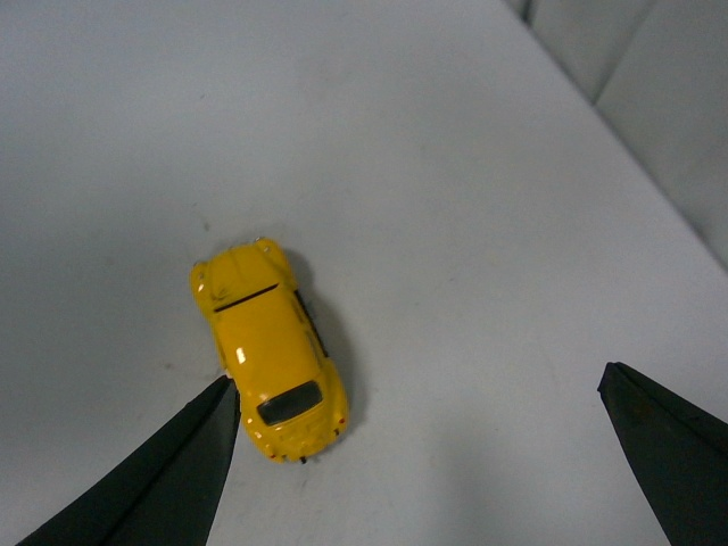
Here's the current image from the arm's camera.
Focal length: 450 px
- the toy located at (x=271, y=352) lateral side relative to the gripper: left
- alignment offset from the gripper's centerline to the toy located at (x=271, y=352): left 4.6 cm, then down 4.7 cm
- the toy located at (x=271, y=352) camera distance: 18.3 cm
